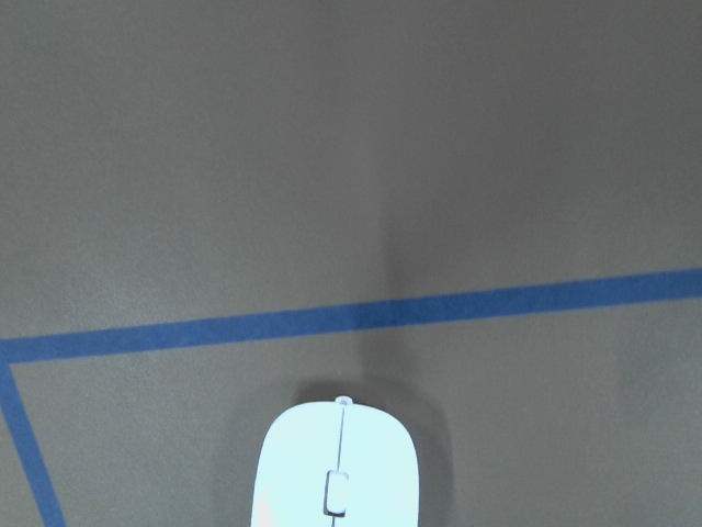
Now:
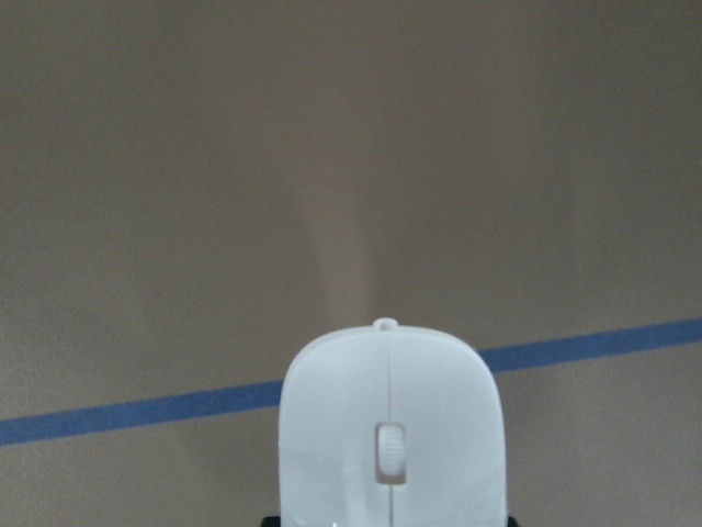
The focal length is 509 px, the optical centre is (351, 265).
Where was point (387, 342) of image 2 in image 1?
moved
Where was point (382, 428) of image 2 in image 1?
moved
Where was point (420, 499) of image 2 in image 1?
out of view
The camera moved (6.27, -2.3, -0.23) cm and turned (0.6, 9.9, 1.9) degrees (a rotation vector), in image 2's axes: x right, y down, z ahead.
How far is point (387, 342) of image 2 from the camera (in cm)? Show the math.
Match in image 1: it moved, so can't triangulate
Estimated depth ≈ 12.8 cm
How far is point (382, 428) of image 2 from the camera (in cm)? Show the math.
Match in image 1: it moved, so can't triangulate
Estimated depth ≈ 12.6 cm
